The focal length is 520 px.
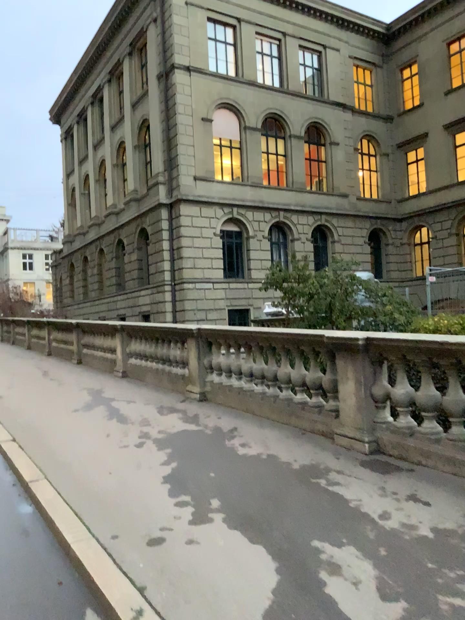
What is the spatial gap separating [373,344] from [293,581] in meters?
2.44

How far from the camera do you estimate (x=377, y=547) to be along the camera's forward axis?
2.90 meters

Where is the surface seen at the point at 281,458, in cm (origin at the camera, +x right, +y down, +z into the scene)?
(43, 135, 452)

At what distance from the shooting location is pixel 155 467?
442 cm

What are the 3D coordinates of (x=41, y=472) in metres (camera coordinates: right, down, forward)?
(-1.67, 1.48, 4.52)

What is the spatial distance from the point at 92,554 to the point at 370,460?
2.40m

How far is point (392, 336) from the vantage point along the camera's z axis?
4.41 metres

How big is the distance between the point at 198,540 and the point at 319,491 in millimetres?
1052

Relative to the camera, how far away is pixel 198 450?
4816 mm

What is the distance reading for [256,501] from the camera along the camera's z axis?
3617 mm

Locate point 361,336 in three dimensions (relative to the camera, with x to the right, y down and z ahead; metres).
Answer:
(1.16, 0.30, 4.64)

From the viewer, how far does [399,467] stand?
4145 millimetres

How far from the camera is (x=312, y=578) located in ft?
8.62

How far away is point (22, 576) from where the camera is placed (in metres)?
2.92

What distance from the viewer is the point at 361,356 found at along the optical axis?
4.72 metres

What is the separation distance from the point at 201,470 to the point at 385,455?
1.57 m
